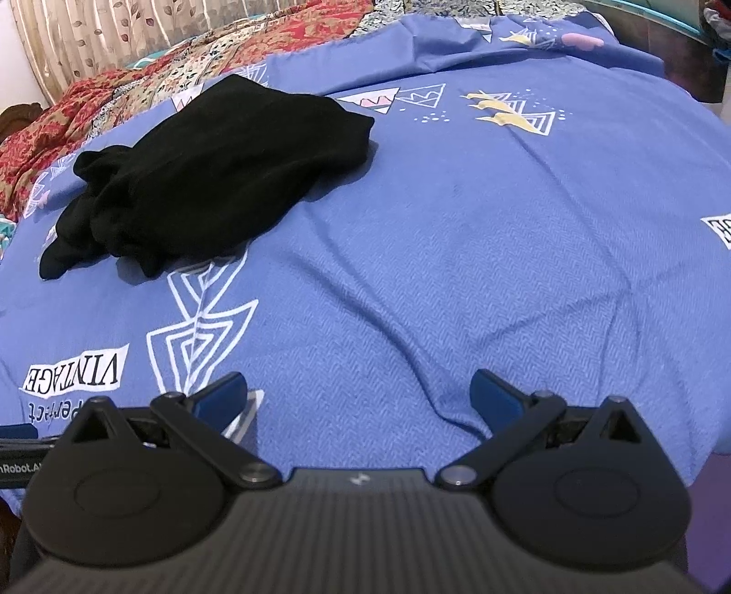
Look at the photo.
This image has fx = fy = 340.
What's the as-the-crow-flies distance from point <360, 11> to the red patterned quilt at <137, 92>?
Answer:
about 54.6 centimeters
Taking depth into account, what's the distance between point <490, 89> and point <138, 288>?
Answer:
about 44.1 centimeters
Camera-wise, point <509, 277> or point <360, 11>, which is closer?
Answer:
point <509, 277>
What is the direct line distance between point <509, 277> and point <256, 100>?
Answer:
about 24.9 centimeters
